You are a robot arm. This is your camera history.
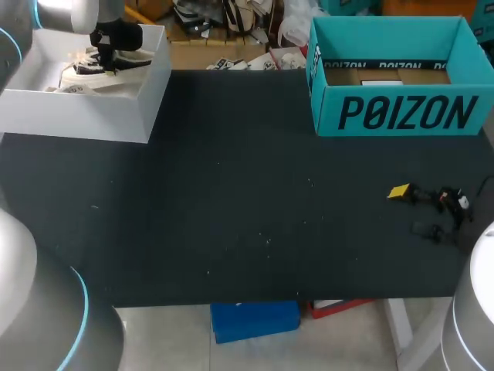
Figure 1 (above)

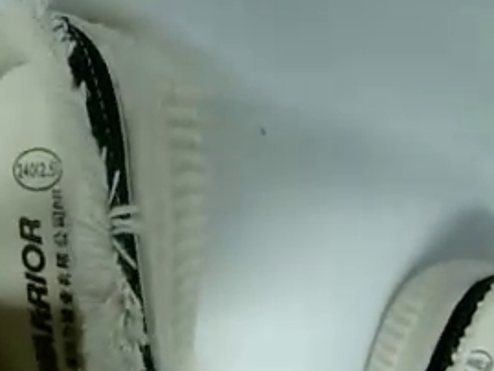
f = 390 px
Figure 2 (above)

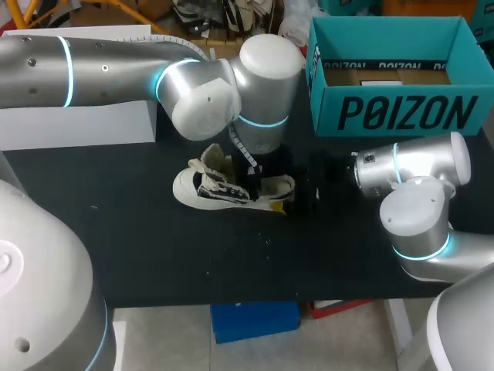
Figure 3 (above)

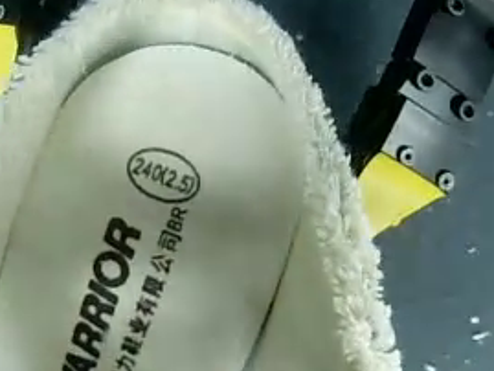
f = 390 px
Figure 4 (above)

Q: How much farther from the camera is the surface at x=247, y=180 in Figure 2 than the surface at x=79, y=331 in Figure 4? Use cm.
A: 7.8 cm
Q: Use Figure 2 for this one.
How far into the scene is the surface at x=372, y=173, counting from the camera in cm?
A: Roughly 16.5 cm
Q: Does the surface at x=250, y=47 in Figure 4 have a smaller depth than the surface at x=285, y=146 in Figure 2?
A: Yes
